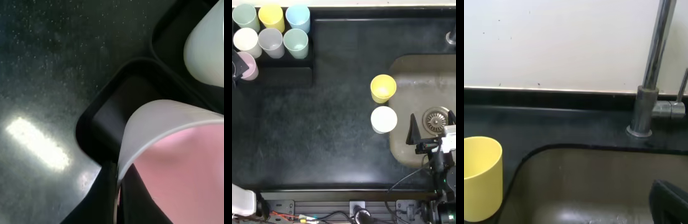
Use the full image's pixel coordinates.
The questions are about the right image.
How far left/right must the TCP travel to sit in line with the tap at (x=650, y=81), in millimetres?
Right 172 mm
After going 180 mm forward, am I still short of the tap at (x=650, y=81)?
Yes
